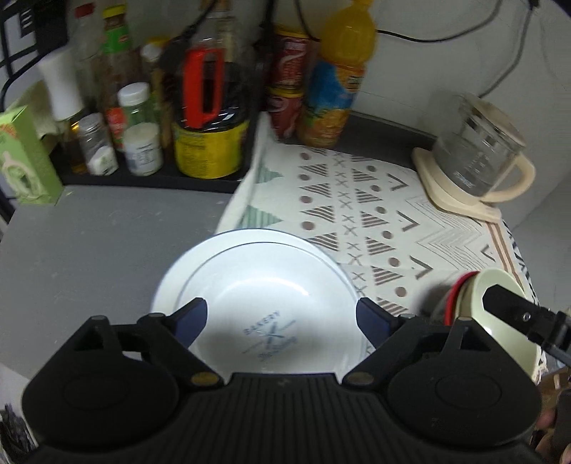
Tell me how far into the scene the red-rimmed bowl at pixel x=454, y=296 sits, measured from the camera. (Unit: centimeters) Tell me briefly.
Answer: Its depth is about 23.0 cm.
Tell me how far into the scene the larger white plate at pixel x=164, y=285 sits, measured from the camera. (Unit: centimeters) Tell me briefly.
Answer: Its depth is about 22.3 cm.
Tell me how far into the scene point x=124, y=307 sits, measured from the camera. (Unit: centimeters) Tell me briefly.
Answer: Its depth is about 24.7 cm.
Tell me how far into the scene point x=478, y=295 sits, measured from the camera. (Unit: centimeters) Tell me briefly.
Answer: Its depth is about 21.2 cm.
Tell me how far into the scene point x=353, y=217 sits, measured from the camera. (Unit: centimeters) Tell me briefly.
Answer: Its depth is about 36.7 cm.
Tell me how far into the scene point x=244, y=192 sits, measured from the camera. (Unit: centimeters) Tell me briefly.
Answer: Its depth is about 31.3 cm.
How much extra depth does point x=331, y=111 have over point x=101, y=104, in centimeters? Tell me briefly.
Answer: 10.4 cm.
